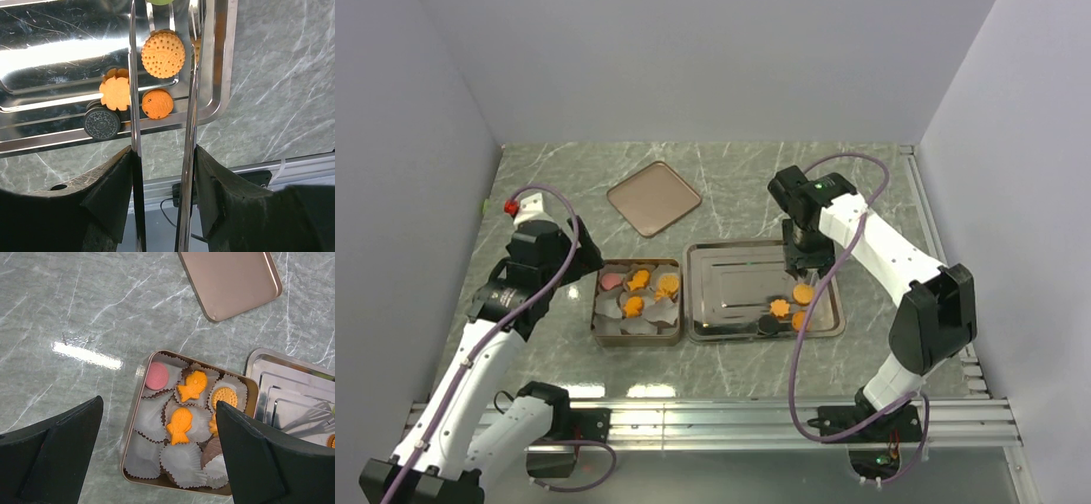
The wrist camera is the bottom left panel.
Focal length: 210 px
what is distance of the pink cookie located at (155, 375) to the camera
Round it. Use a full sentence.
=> The z-distance from the camera to the pink cookie located at (155, 375) is 32 cm.
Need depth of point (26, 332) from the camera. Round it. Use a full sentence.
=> Point (26, 332) is at a depth of 29 cm.
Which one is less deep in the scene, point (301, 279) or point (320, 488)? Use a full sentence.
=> Between point (301, 279) and point (320, 488), the one closer to the camera is point (320, 488).
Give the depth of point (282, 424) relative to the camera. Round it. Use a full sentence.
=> The camera sees point (282, 424) at a depth of 40 cm.
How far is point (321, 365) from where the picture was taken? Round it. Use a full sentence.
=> In this image, the depth of point (321, 365) is roughly 44 cm.
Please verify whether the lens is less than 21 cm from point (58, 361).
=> Nope.
